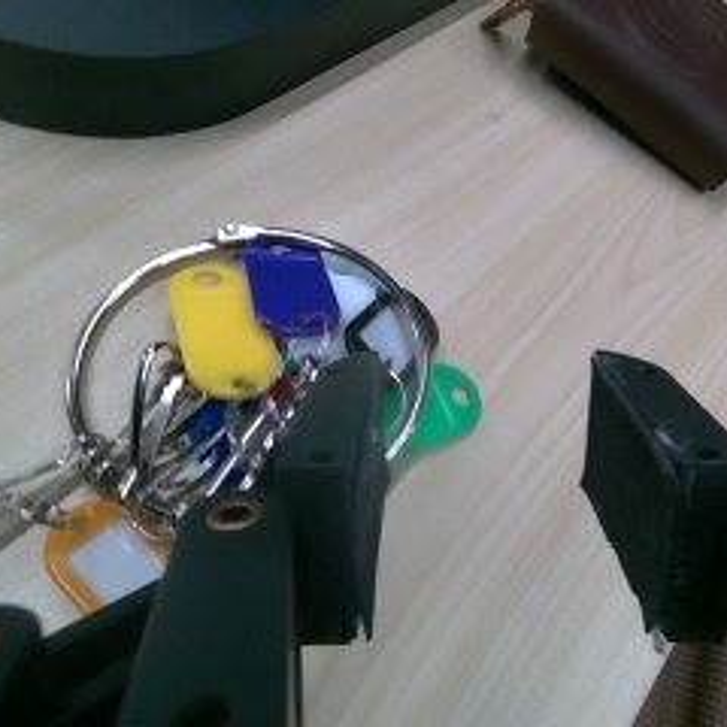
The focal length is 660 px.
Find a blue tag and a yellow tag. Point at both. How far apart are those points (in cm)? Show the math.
Blue tag: at (289, 283), depth ≈ 17.2 cm
Yellow tag: at (219, 325), depth ≈ 15.8 cm
Difference across the image ≈ 1.8 cm
Depth difference = 17.2 − 15.8 = 1.4 cm
Straight-line distance = √(difference across the image² + depth difference²) = √(1.8² + 1.4²) = 2.3 cm
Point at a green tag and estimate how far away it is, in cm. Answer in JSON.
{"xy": [443, 410], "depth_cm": 18.0}
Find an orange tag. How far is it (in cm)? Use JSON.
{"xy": [104, 552], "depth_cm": 14.6}
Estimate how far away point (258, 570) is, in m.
0.06
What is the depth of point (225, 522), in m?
0.07
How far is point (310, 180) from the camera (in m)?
0.21
